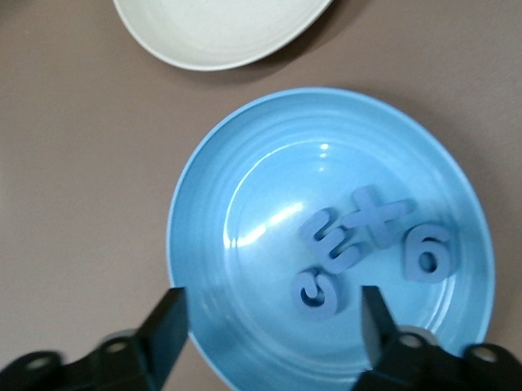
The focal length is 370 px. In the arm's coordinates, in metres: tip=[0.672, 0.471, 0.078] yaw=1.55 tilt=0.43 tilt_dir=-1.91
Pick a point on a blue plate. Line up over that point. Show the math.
Blue plate: pixel (316, 195)
Going straight down, the gripper lands at: (323, 262)
Error right in the image ≈ -0.008 m
Error up in the image ≈ 0.040 m
Image right, in the arm's axes = (cos(yaw), sin(yaw)) = (cos(1.55), sin(1.55)) = (0.021, 1.000)
Image up, in the arm's axes = (-sin(yaw), cos(yaw)) = (-1.000, 0.021)
Move = error right × image right + error up × image up = -0.008 × (0.021, 1.000) + 0.040 × (-1.000, 0.021) = (-0.040, -0.007) m
Target = tip + move = (0.672, 0.471) + (-0.040, -0.007) = (0.632, 0.464) m
Distance to move = √((-0.040)² + (-0.007)²) = 0.041 m
Lined up before the move (within 0.02 m)? 0.041 ≥ 0.02, so no
